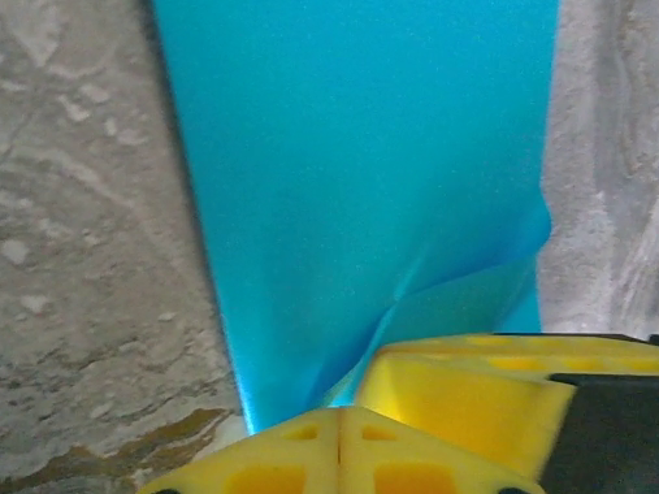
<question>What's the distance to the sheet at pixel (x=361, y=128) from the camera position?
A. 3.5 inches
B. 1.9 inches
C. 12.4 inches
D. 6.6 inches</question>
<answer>A</answer>
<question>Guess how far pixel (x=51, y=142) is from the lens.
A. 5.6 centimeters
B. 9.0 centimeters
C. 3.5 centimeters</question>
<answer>A</answer>
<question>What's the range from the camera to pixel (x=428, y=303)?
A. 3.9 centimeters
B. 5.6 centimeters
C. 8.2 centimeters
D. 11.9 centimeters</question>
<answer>D</answer>
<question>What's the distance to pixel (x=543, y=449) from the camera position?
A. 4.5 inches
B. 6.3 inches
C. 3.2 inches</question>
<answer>C</answer>
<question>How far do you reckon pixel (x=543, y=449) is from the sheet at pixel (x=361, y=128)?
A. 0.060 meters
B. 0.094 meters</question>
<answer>A</answer>
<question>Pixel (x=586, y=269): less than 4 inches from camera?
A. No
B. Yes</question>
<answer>A</answer>
